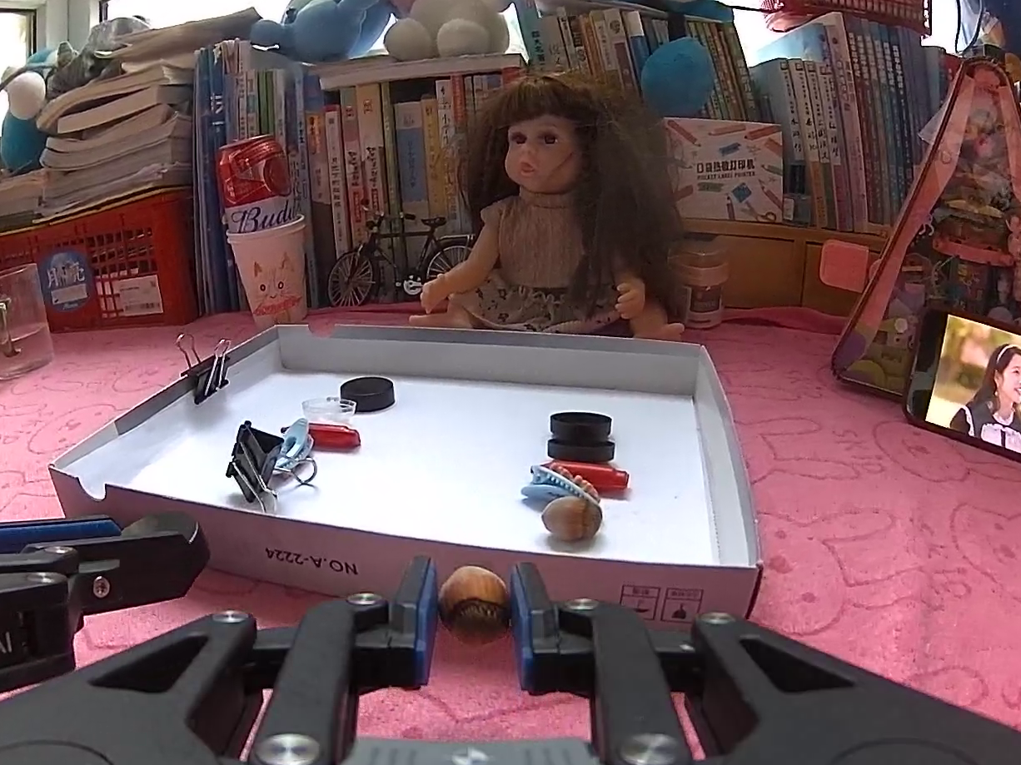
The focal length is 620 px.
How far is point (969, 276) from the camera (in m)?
0.313
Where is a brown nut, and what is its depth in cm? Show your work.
Location: (472, 598)
Edge pixels: (475, 567), (475, 643)
Span in pixels = 643 - 567 = 76 px
Physical span ≈ 1.6 cm
Distance from the camera = focal length × physical span / span in pixels = 620 × 1.6 / 76 = 13.1 cm
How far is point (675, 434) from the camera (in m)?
0.330
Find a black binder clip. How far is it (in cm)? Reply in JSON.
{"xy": [209, 372], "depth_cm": 36.1}
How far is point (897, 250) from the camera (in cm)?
33.0
